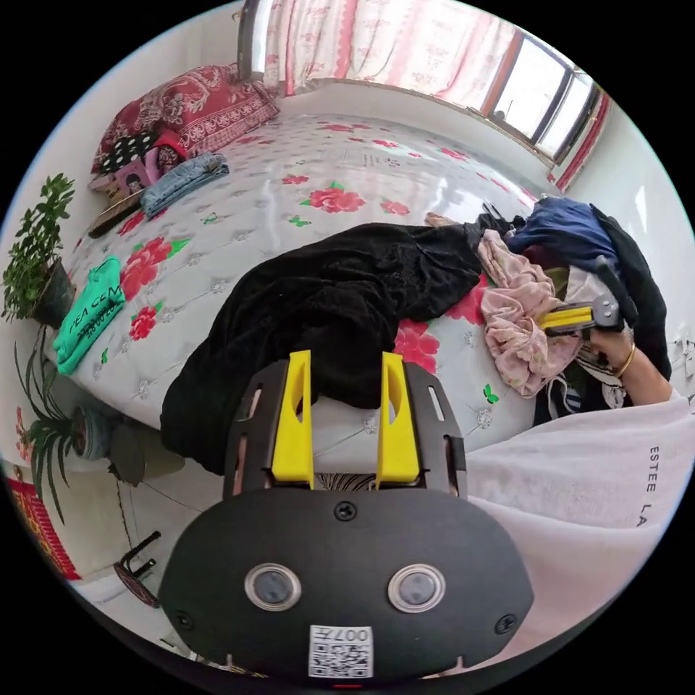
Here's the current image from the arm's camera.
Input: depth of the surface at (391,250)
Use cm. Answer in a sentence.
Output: The surface at (391,250) sits 41.8 centimetres from the camera.
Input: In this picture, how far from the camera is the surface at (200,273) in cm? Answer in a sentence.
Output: The distance from the camera to the surface at (200,273) is 35.5 centimetres.
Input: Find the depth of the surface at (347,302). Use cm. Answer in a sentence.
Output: Relative to the camera, the surface at (347,302) sits at a depth of 26.9 centimetres.
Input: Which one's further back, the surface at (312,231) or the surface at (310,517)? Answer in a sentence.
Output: Comparing the surface at (312,231) with the surface at (310,517), the object at greater depth is the surface at (312,231).
